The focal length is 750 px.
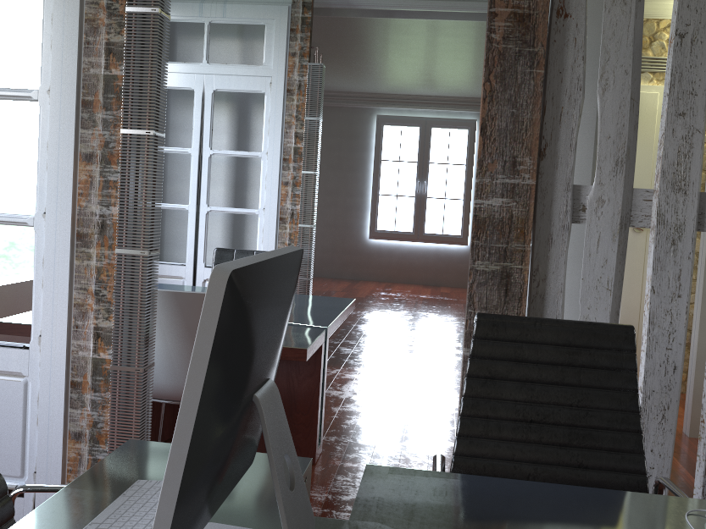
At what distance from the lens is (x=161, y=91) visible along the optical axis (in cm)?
249

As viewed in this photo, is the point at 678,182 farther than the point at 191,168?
No

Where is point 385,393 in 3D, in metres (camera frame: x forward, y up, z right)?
(5.13, -0.88, 0.22)

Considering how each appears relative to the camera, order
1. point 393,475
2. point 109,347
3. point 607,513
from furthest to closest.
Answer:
point 109,347 > point 393,475 > point 607,513

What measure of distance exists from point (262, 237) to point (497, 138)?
3.60 meters

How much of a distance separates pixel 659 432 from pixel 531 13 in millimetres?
1328

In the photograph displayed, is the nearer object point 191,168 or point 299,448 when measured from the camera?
point 299,448

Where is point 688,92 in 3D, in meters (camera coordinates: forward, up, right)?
(2.22, 0.51, 1.00)

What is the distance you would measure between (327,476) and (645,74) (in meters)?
3.88

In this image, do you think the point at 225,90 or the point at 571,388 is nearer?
the point at 571,388

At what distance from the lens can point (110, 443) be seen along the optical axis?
255 centimetres

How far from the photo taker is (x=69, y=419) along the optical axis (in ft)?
8.51

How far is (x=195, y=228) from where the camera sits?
18.8ft

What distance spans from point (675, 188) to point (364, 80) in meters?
8.78

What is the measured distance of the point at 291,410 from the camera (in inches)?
146

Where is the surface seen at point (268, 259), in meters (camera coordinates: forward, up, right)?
(1.10, 0.01, -0.12)

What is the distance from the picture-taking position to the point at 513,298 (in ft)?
7.49

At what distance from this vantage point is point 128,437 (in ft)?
8.38

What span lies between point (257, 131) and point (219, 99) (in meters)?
0.41

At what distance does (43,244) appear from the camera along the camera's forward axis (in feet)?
8.46

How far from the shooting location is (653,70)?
5.52 meters

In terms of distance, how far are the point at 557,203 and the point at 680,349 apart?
0.58 metres

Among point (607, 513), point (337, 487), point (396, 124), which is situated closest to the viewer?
point (607, 513)
